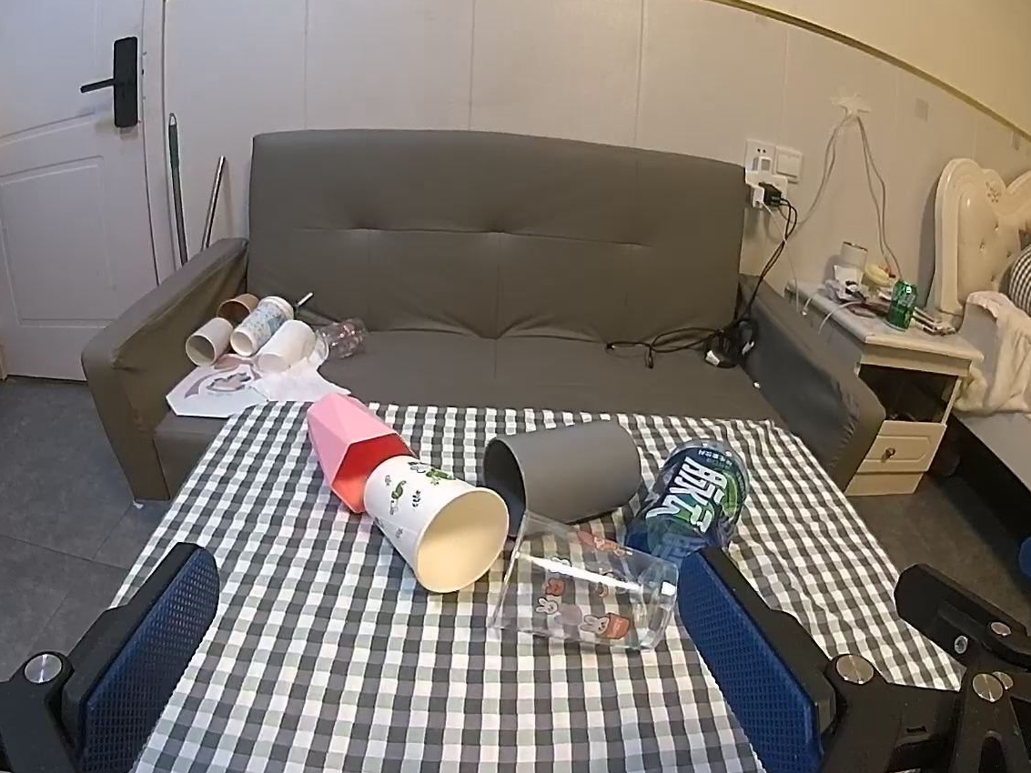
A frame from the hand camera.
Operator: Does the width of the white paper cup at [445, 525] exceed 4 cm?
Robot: Yes
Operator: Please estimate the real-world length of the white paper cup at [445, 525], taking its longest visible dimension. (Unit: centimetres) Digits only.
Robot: 9
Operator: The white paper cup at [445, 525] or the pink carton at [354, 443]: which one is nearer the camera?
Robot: white paper cup
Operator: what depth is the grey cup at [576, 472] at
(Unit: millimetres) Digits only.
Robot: 364
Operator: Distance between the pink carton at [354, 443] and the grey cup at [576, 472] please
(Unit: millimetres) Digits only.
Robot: 151
